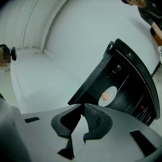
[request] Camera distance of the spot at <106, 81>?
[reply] 0.440 metres.
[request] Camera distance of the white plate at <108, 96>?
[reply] 0.259 metres.
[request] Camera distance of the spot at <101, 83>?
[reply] 0.458 metres.
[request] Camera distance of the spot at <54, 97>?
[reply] 0.611 metres.
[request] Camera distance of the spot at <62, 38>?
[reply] 0.872 metres.
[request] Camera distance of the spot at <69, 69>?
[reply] 1.100 metres.
